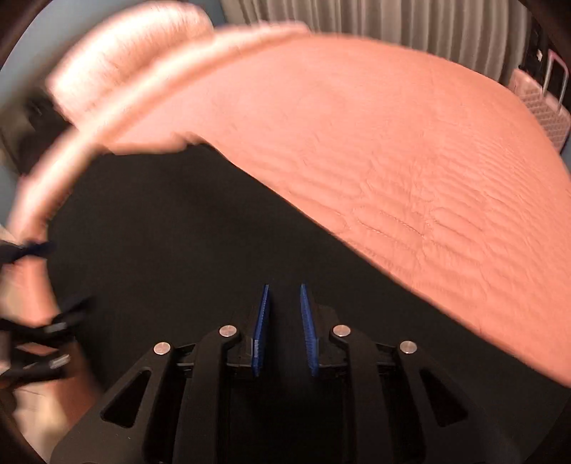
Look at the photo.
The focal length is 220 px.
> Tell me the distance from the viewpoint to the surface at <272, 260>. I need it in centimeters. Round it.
Its depth is about 16 centimeters.
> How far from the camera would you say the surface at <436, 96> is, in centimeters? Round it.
Estimated at 30 centimeters.
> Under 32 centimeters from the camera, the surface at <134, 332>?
yes
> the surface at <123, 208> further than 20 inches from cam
no
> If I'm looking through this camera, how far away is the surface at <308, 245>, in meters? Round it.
Approximately 0.17 meters.
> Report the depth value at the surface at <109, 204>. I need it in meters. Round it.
Depth: 0.22 meters.
